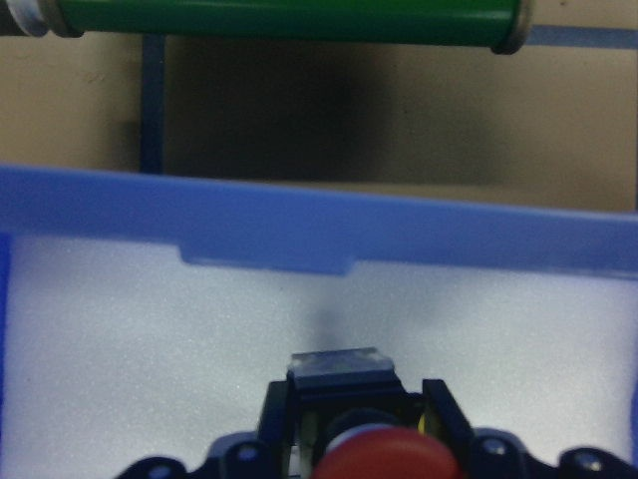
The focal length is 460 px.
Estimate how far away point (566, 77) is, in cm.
22.5
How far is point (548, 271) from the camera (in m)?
0.083
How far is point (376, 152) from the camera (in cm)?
22.0
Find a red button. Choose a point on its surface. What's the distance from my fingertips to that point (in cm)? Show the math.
Where the fingertips would meet: at (355, 406), depth ≈ 16.0 cm
Red button: at (383, 451), depth ≈ 11.8 cm
Forward = object depth - fingertip depth = 11.8 - 16.0 = -4.2 cm
Right of the fingertips ≈ 0.4 cm
Down from the fingertips ≈ -0.4 cm
Straight-line distance = √(forward² + right² + down²) = √((-4.2)² + 0.4² + (-0.4)²) = 4.2 cm
